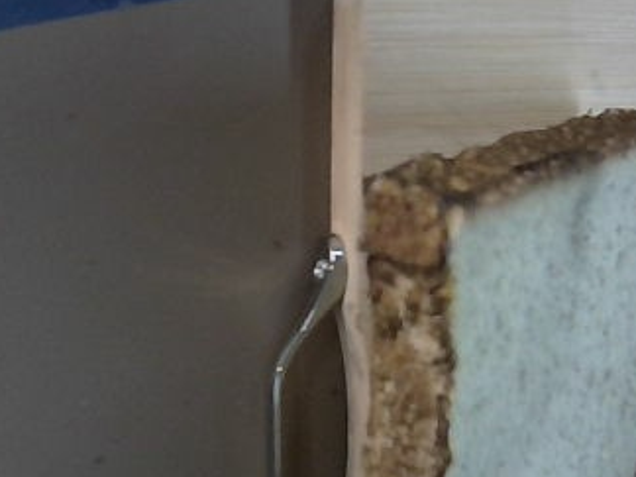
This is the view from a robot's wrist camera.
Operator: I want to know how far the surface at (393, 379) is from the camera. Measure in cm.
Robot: 14.6
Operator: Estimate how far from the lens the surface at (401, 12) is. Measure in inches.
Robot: 8.0
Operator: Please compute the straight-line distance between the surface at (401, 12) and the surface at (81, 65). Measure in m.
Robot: 0.071
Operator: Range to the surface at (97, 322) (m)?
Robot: 0.218
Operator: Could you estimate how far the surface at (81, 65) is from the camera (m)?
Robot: 0.201
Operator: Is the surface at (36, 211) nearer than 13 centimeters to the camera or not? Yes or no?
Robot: no
